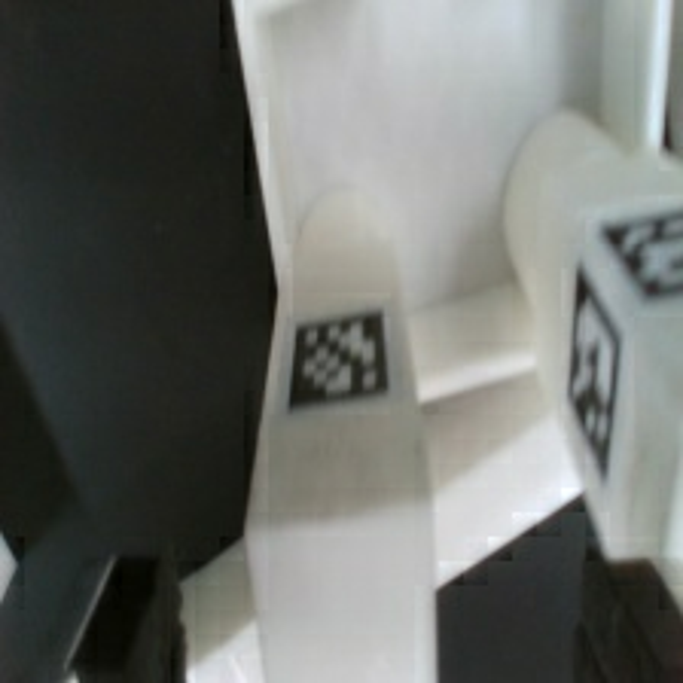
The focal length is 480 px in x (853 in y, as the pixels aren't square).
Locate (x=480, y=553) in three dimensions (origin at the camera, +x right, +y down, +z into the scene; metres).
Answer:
(0.044, 0.040, 0.157)

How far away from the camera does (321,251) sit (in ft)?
0.431

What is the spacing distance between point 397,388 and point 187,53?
3.71 inches

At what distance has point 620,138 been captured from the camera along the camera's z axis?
13.9 cm

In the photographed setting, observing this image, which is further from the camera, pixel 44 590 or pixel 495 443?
pixel 44 590

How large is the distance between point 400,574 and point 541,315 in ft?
0.251

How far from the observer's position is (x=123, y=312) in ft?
0.542

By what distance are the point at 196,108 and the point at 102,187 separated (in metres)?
0.035

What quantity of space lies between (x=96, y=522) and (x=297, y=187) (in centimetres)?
11.2

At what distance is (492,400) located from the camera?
0.533 feet

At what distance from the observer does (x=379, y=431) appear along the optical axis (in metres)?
0.085

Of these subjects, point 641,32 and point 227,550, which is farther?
point 227,550

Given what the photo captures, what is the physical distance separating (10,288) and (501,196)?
0.164m

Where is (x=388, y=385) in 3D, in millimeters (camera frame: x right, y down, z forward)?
(8, 5, 92)

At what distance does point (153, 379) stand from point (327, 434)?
0.351 feet

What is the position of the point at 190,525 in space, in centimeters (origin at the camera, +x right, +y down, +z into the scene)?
(-6.1, 4.2, 18.9)

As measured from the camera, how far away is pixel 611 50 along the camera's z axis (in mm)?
142

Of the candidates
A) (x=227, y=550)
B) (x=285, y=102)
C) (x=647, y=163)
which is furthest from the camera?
(x=227, y=550)

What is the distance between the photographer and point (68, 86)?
145mm

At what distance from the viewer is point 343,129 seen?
0.150 meters

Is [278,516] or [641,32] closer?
[278,516]

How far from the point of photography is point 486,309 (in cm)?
15.6

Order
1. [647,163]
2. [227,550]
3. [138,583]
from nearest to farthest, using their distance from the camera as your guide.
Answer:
1. [138,583]
2. [647,163]
3. [227,550]
